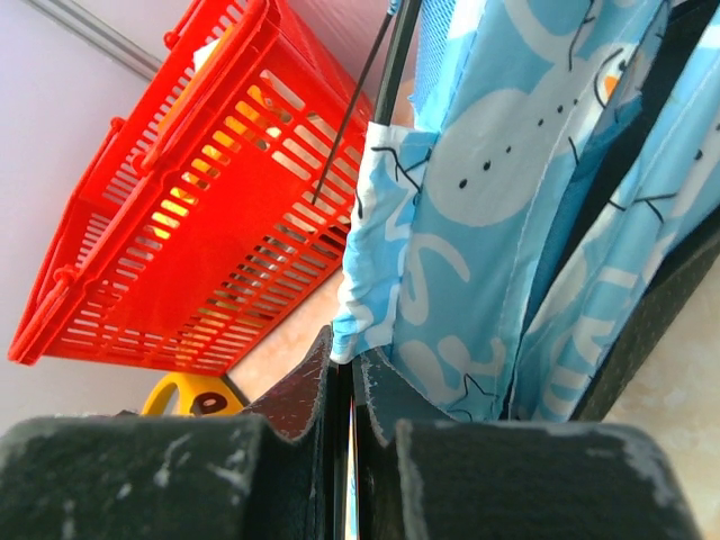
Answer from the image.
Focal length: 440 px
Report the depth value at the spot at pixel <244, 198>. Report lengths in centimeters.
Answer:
I'd say 39.6 centimeters.
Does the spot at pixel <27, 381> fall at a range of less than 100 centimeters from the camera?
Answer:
yes
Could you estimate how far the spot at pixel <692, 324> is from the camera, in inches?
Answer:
It's about 10.0 inches away.
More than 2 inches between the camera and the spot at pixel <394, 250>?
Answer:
yes
